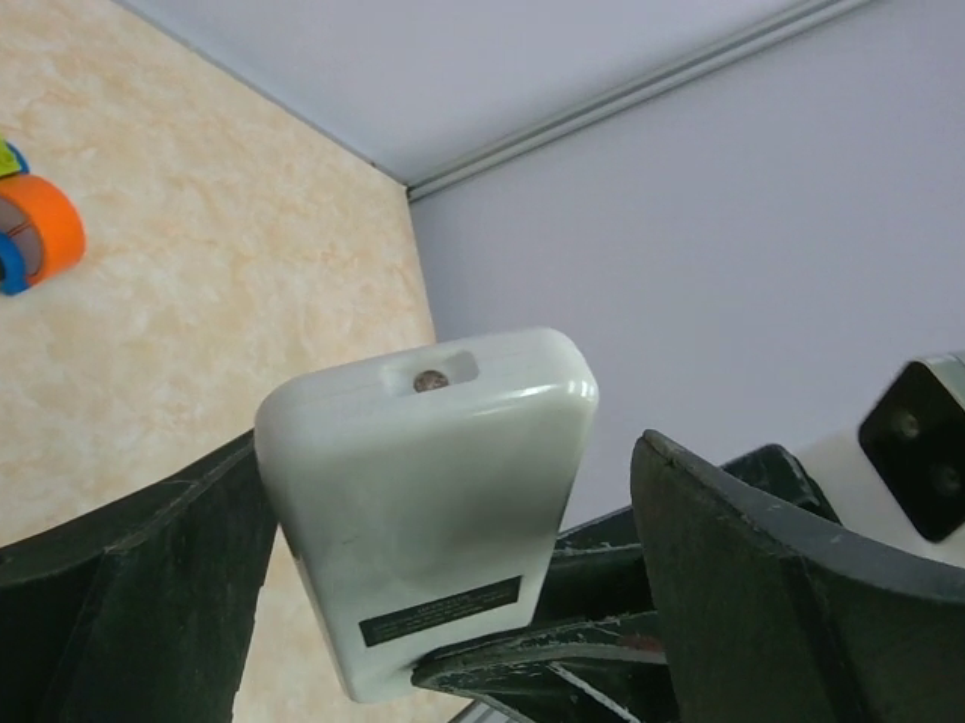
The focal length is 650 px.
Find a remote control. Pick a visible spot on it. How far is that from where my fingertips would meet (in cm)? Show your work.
Where the fingertips would meet: pixel (452, 446), depth: about 14.9 cm
Remote control: pixel (428, 482), depth: about 10.8 cm
Forward = object depth - fingertip depth = 10.8 - 14.9 = -4.1 cm
Right of the fingertips: about -0.4 cm
Down from the fingertips: about 0.1 cm
Straight-line distance = sqrt(forward^2 + right^2 + down^2) = sqrt((-4.1)^2 + (-0.4)^2 + 0.1^2) = 4.1 cm
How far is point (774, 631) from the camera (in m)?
0.08
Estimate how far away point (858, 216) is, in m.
0.78
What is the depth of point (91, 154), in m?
0.49
